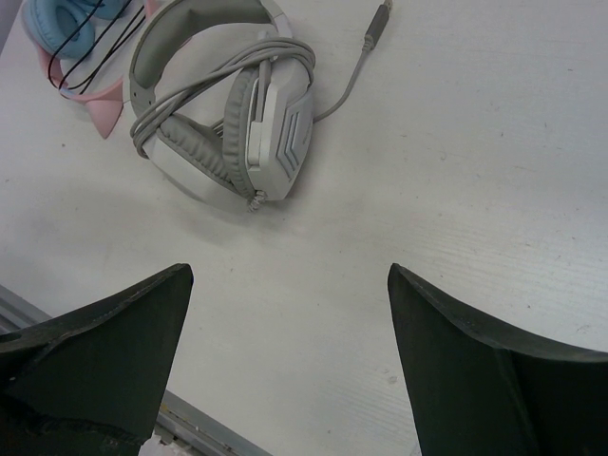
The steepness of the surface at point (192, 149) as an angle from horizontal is 21°.
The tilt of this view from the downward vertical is 25°.
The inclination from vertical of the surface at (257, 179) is 22°.
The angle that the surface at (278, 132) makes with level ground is 78°.
